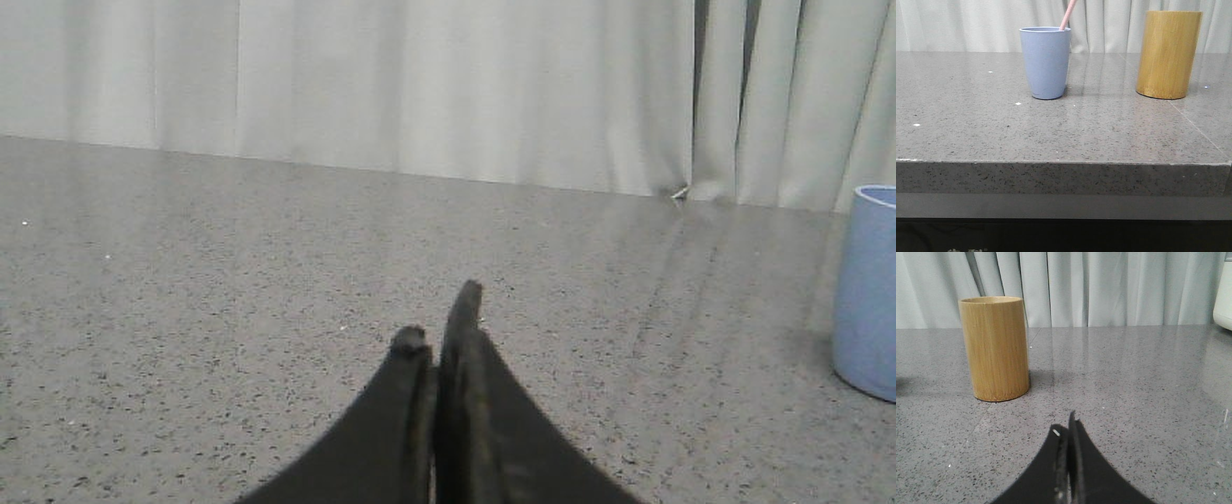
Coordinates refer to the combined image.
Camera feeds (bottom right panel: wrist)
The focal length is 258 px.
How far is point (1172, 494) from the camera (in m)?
0.203
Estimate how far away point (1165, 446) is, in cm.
25.6
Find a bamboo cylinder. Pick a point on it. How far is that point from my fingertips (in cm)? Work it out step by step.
Where the fingertips would meet: at (1069, 442), depth ≈ 11.7 cm
Bamboo cylinder: at (995, 347), depth ≈ 32.2 cm
Forward = object depth − fingertip depth = 32.2 − 11.7 = 20.5 cm
Right of the fingertips ≈ -8.6 cm
Down from the fingertips ≈ -6.3 cm
Total distance = √(forward² + right² + down²) = √(20.5² + (-8.6)² + (-6.3)²) = 23.1 cm
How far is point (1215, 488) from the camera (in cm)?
20.7
